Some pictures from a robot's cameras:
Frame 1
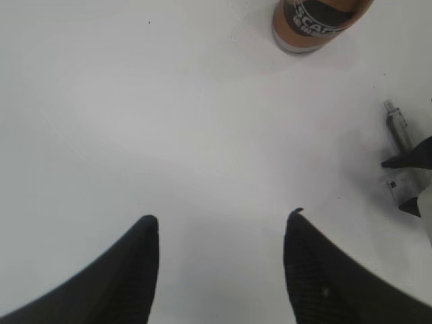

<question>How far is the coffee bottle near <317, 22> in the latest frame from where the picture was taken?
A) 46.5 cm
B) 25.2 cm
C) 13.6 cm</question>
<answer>B) 25.2 cm</answer>
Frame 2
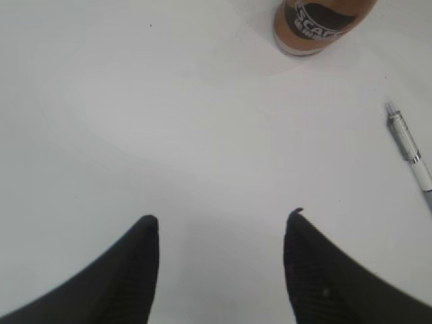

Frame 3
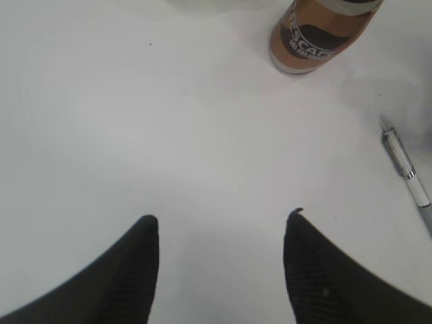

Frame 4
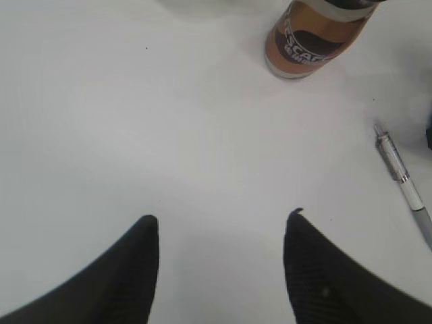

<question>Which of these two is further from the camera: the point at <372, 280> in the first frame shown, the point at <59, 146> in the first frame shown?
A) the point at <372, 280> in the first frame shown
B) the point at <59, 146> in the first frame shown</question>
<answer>B) the point at <59, 146> in the first frame shown</answer>
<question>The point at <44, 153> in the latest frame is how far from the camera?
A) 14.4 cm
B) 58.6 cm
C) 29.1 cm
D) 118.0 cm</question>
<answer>C) 29.1 cm</answer>
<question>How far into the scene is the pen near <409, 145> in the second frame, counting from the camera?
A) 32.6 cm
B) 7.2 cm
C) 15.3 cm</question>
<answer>A) 32.6 cm</answer>
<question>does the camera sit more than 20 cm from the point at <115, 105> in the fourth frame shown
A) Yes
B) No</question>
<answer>A) Yes</answer>
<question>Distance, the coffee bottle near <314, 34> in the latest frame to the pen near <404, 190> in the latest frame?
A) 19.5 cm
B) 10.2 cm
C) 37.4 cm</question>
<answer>A) 19.5 cm</answer>
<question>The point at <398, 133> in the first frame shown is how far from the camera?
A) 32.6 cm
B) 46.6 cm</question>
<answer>A) 32.6 cm</answer>
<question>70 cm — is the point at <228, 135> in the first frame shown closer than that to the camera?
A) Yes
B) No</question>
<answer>A) Yes</answer>
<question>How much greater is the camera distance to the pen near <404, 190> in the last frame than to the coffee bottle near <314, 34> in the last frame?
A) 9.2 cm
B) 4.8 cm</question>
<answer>A) 9.2 cm</answer>
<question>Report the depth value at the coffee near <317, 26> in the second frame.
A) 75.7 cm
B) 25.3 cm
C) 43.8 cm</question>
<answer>B) 25.3 cm</answer>
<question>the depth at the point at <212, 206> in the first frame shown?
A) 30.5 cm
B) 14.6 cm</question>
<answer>A) 30.5 cm</answer>
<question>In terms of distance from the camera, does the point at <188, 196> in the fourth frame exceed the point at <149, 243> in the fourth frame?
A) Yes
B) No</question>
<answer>A) Yes</answer>
